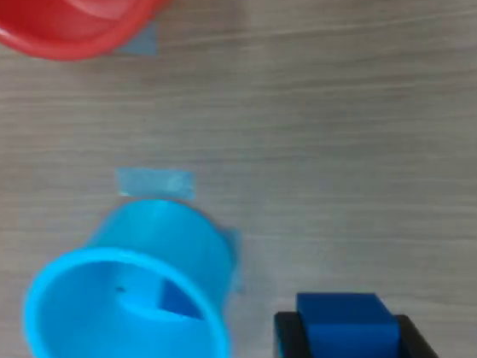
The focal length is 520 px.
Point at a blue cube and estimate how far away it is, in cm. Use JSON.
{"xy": [351, 331], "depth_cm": 14.0}
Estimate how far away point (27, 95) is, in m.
0.289
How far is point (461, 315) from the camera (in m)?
0.303
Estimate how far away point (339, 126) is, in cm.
27.2
